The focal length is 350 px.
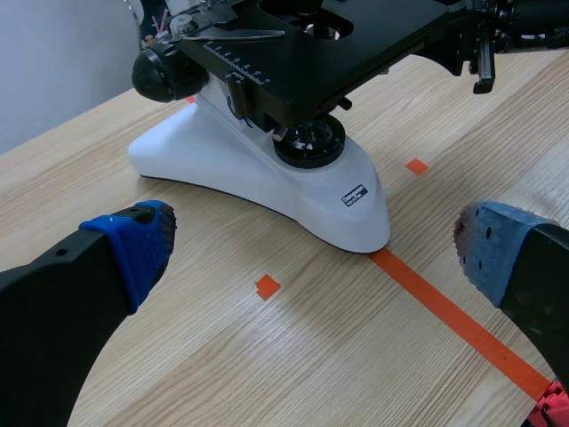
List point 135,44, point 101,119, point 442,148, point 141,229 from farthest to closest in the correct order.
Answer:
point 135,44, point 101,119, point 442,148, point 141,229

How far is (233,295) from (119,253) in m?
0.241

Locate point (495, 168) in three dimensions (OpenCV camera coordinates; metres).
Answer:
(0.229, -0.056, 0.381)

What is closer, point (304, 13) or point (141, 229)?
point (141, 229)

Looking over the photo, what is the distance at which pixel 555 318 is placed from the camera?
0.078 meters

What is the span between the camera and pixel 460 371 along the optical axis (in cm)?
27.0

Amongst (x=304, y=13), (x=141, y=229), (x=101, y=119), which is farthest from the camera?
(x=101, y=119)

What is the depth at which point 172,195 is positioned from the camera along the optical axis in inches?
15.49

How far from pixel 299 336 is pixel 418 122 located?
11.82 inches

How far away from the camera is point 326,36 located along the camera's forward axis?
242mm

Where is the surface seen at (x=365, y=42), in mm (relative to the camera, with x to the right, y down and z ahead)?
(48, -109, 214)

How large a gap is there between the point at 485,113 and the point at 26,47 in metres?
1.236

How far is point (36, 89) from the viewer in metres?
1.088

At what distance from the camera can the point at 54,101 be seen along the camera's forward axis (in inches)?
45.01

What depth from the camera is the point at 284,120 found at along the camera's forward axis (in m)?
0.197

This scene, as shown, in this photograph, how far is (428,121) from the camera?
431mm

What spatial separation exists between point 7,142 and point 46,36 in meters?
0.350

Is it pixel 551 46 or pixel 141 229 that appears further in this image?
pixel 551 46

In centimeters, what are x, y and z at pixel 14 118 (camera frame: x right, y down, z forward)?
(-84.4, -31.3, 107.0)

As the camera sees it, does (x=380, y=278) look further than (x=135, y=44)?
No

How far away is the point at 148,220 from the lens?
9.9 cm

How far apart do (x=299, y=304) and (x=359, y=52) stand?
20.6 cm

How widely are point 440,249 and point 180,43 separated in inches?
11.08
